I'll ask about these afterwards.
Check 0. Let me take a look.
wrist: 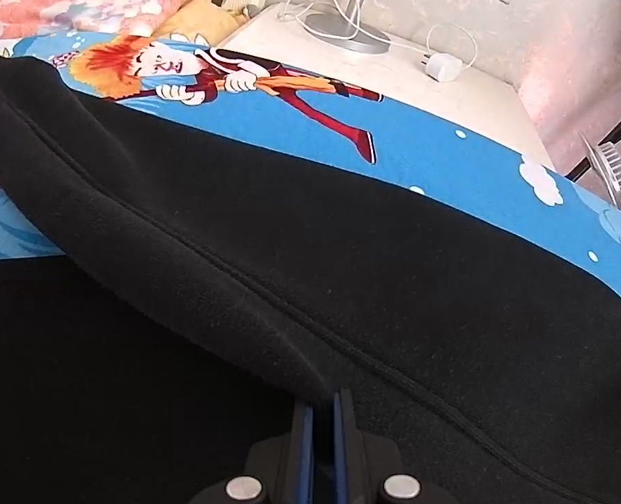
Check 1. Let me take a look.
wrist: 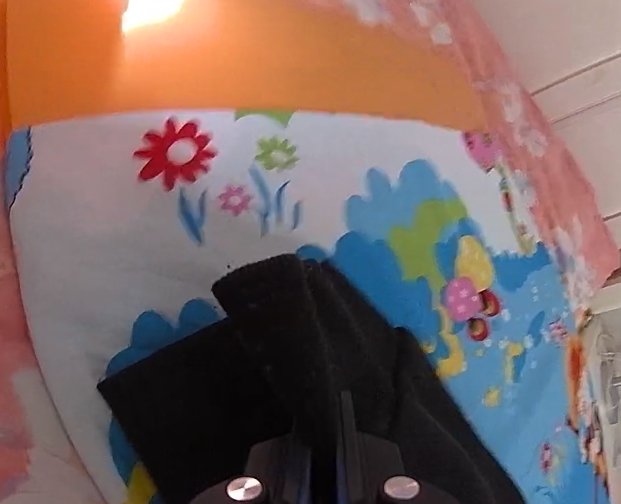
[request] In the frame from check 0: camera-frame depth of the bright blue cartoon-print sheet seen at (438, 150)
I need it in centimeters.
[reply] Approx. 39.2 cm.
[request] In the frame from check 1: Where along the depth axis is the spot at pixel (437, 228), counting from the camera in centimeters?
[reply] Approx. 35.0 cm.
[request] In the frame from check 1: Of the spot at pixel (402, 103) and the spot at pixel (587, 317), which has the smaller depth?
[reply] The spot at pixel (402, 103).
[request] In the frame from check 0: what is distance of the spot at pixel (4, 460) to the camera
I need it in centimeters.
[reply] Approx. 12.8 cm.
